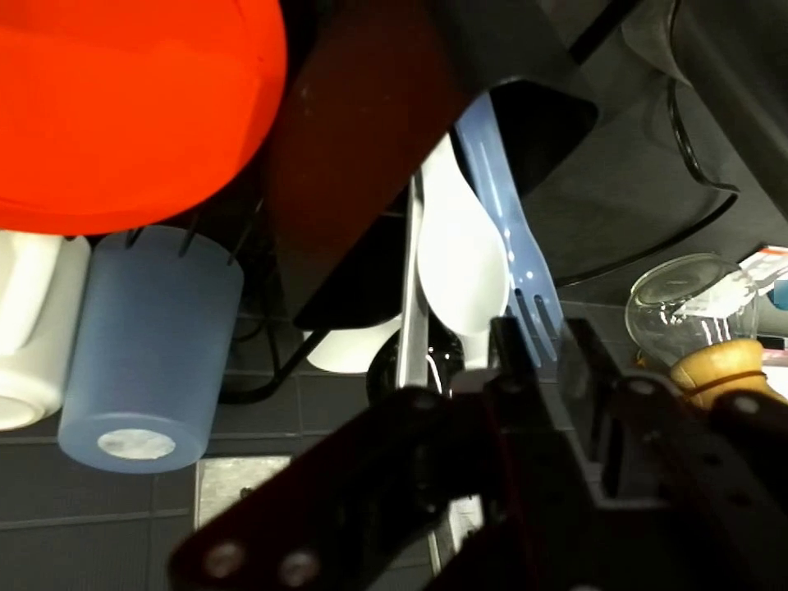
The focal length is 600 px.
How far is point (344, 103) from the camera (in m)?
0.22
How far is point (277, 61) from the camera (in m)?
0.25
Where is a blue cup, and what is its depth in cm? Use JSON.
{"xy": [162, 296], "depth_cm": 32.4}
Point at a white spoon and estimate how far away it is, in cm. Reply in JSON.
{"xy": [465, 277], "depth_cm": 19.5}
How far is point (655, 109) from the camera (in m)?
0.41
